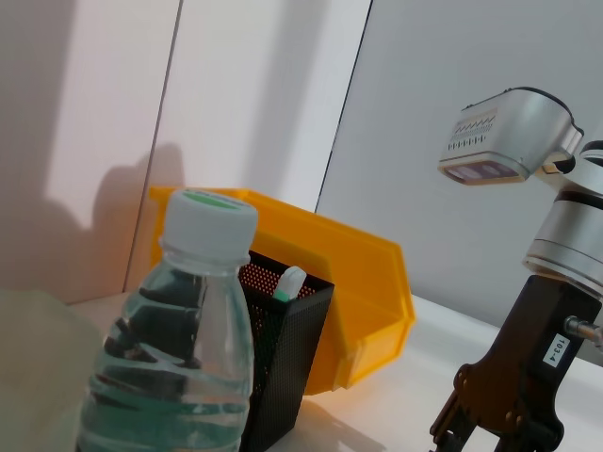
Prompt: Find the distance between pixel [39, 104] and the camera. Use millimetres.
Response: 410 mm

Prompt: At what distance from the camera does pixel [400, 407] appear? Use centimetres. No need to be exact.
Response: 48 cm

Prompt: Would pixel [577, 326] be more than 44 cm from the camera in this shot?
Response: no

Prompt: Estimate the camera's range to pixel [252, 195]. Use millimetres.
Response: 584 mm

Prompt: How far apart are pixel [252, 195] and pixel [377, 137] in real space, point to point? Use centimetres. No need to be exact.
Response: 33 cm

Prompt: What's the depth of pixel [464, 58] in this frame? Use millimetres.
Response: 796 mm

